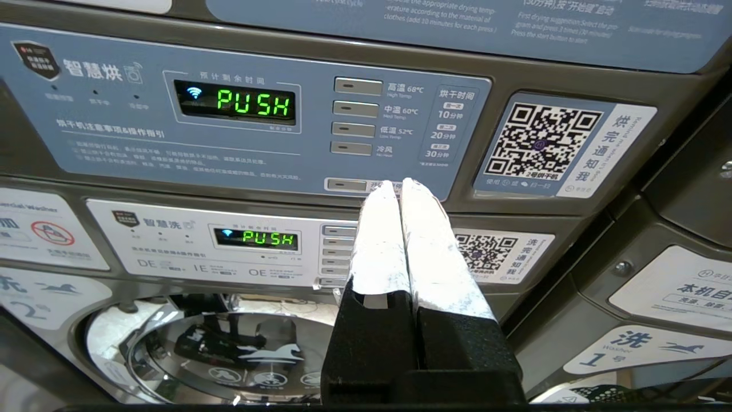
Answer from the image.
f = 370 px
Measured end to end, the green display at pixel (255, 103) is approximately 6.8 cm.
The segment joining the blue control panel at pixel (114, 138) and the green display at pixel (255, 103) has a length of 9.8 cm.
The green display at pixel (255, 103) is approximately 2.0 cm in width.
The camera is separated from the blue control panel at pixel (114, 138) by 23.4 cm.
